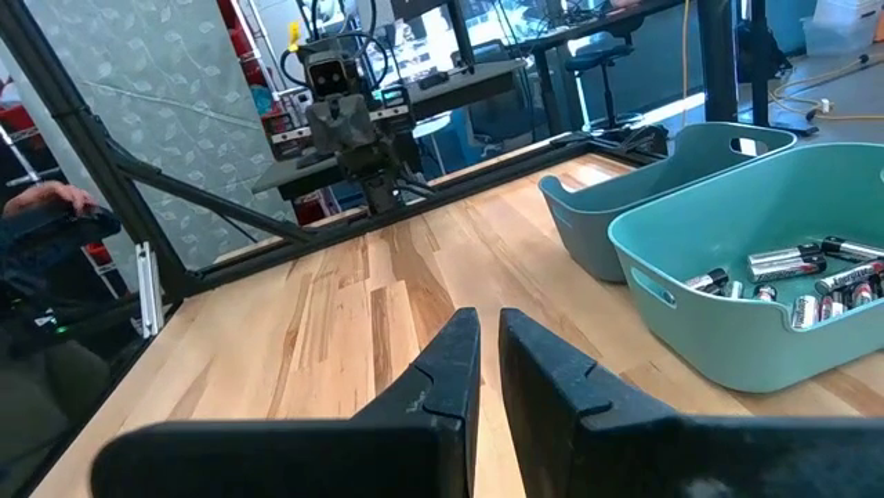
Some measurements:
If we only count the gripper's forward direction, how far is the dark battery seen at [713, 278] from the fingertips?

Still 22.6cm.

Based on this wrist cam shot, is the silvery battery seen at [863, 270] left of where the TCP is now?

No.

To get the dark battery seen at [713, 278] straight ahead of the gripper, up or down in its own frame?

The gripper should go down.

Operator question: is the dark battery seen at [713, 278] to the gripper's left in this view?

No.

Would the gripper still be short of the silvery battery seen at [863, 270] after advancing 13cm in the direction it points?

Yes.

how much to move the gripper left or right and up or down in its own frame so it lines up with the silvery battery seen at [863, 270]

You'd move 27.2cm right and 6.5cm down.

